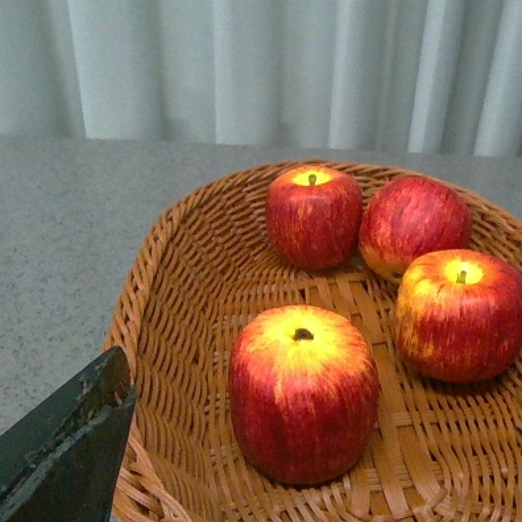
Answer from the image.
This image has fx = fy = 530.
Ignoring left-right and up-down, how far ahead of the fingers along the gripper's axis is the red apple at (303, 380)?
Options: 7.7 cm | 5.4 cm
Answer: 7.7 cm
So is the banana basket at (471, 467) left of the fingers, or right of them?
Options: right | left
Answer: right
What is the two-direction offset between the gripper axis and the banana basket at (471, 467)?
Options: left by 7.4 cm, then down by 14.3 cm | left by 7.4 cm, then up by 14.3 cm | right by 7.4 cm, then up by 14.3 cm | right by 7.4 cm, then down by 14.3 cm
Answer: right by 7.4 cm, then down by 14.3 cm
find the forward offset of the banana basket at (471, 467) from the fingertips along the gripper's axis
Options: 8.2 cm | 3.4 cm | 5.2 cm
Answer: 8.2 cm
